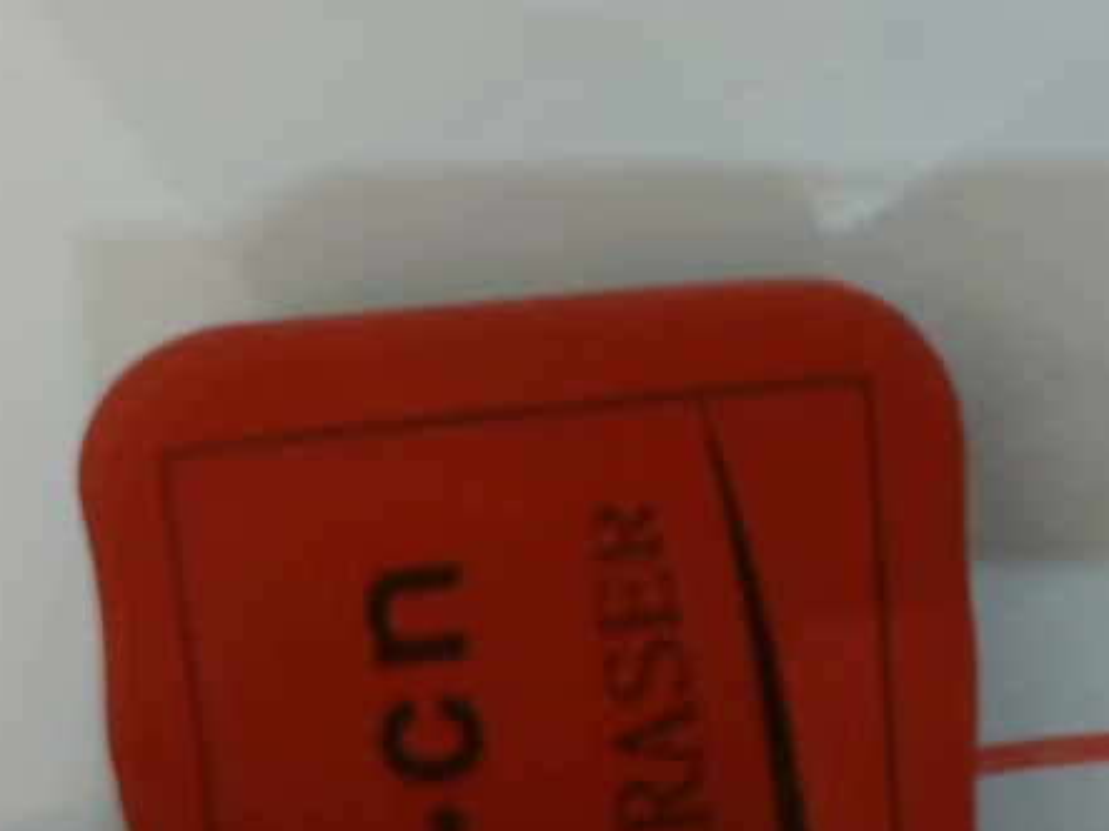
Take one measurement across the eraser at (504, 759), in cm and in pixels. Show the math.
Actual size ≈ 5.4 cm
Edge pixels: (115, 779), (978, 736)
Size in the image = sqrt((978 - 115)^2 + (779 - 736)^2) = 864 px
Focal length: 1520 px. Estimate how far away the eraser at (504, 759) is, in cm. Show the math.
Distance from the camera = focal length * actual size / size in the image = 1520 * 5.4 / 864 = 9.5 cm
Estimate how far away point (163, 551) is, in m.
0.093
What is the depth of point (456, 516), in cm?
9.3
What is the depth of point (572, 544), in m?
0.094
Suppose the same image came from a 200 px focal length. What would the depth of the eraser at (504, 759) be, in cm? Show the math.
Distance from the camera = focal length * actual size / size in the image = 200 * 5.4 / 864 = 1.2 cm
